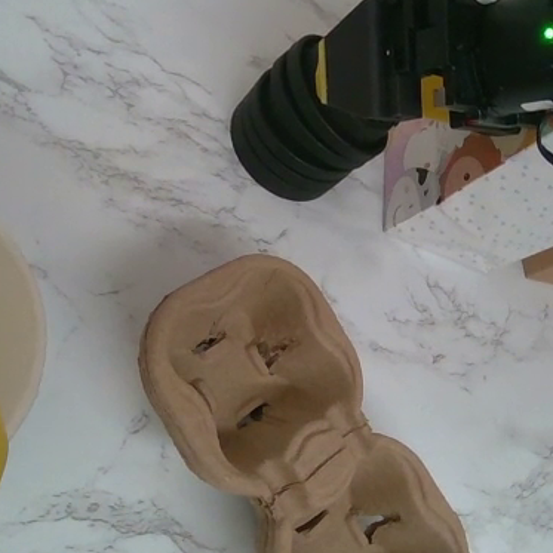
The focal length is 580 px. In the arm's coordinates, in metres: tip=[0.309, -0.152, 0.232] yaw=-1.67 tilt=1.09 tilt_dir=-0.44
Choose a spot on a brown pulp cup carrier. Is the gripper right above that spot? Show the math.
Brown pulp cup carrier: at (251, 371)
Going straight down, the gripper lands at: (38, 495)
Offset right in the picture: about 0.095 m
Offset up in the picture: about 0.069 m
Picture right, in the arm's axes = (cos(yaw), sin(yaw)) = (cos(-1.67), sin(-1.67)) = (-0.099, -0.995)
Picture up, in the arm's axes = (-sin(yaw), cos(yaw)) = (0.995, -0.099)
Move = offset right * picture right + offset up * picture up = 0.095 * (-0.099, -0.995) + 0.069 * (0.995, -0.099) = (0.059, -0.101) m
Target = tip + move = (0.309, -0.152) + (0.059, -0.101) = (0.368, -0.253) m
Length of the move = sqrt(0.059^2 + (-0.101)^2) = 0.117 m
Lined up (within 0.02 m)? 0.117 >= 0.02, so no
